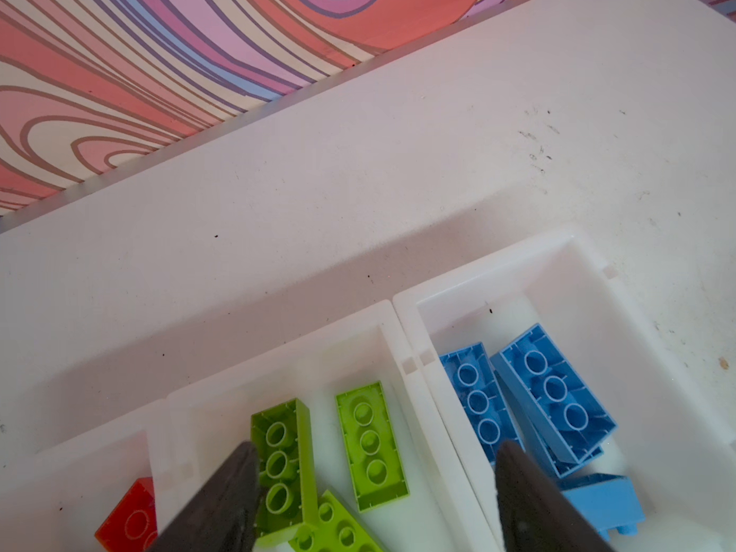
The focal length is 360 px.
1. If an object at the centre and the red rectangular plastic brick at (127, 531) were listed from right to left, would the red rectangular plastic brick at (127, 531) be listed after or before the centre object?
After
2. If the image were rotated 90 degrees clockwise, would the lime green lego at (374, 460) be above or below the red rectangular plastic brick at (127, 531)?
Below
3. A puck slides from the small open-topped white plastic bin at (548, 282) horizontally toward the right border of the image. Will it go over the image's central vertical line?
No
